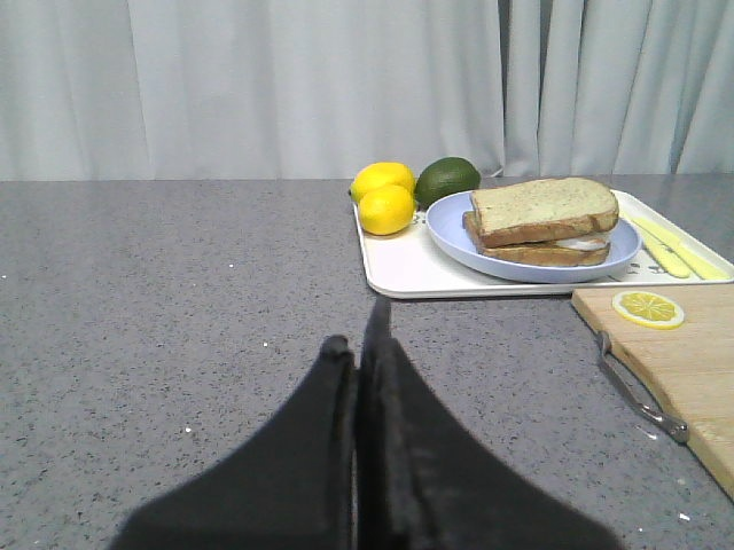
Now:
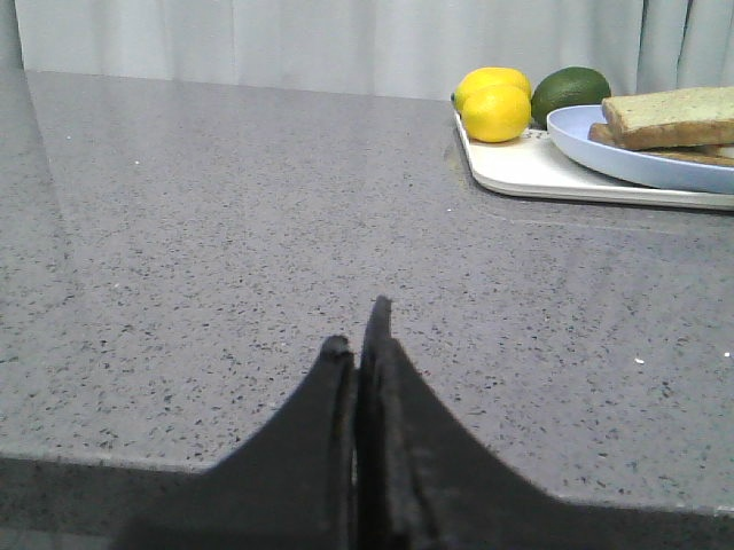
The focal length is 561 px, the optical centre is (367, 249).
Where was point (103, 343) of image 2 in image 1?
[78, 513]
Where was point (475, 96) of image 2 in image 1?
[366, 199]
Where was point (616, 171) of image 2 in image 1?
[479, 267]
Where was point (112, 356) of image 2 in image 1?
[88, 525]
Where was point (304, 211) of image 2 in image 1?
[227, 341]
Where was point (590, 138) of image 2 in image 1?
[463, 226]
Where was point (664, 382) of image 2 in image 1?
hidden
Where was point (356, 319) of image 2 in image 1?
hidden
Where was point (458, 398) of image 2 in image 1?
hidden
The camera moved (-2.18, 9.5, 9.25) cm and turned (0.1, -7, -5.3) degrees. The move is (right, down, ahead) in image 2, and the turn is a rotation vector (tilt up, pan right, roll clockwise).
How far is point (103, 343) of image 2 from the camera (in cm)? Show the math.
Same point in image 1: (78, 513)
Lens distortion: small
With the camera's turn undone = (78, 513) rotated by (-0.1, 7, 5.3) degrees = (138, 476)
Parallax in y = 476 - 343 = 133 px
Pixels from centre = 476 - 249 = 227 px
Depth = (focal length * move down - pixels from centre * move ahead) / parallax = (561 * 9.5 - 227 * 9.25) / 133 = (5329.5 - 2099.75) / 133 = 3229.75 / 133 = 24.3 cm
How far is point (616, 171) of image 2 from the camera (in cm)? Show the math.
Same point in image 1: (479, 267)
Lens distortion: small
With the camera's turn undone = (479, 267) rotated by (-0.1, 7, 5.3) degrees = (550, 282)
Parallax in y = 282 - 171 = 111 px
Pixels from centre = 282 - 249 = 33 px
Depth = (focal length * move down - pixels from centre * move ahead) / parallax = (561 * 9.5 - 33 * 9.25) / 111 = (5329.5 - 305.25) / 111 = 5024.25 / 111 = 45.3 cm
